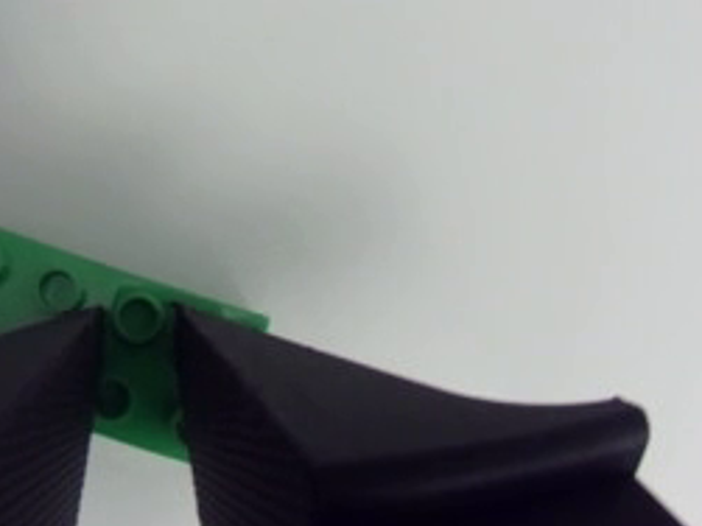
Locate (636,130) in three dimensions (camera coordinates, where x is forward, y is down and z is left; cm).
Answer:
(17.5, -3.4, -8.8)

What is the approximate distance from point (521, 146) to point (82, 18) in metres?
0.116

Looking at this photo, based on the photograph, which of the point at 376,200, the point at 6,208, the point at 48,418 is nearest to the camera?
the point at 48,418

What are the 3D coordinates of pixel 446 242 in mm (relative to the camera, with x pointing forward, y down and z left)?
(153, -4, -23)

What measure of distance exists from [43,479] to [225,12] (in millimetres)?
115

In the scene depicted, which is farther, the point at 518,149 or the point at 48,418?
the point at 518,149

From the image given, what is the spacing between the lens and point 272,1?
5.85 inches

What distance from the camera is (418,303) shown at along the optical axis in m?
0.149

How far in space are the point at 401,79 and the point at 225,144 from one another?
0.157 ft

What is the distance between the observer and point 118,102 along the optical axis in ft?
0.443

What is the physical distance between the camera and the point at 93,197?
0.431ft

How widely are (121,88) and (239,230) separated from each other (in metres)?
0.043

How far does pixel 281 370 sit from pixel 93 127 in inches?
3.14

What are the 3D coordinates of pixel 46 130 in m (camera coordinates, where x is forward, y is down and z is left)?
(0.130, -0.030, 0.068)

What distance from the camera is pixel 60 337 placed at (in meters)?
0.098

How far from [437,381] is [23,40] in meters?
0.128

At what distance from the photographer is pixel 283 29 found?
0.486ft

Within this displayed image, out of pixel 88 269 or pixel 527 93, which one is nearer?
pixel 88 269

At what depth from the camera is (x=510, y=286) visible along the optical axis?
0.513 feet

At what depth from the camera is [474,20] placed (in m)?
0.164

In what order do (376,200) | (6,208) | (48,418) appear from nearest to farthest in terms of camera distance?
(48,418) < (6,208) < (376,200)

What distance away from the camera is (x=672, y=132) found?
0.179 m

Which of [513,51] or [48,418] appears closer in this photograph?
[48,418]
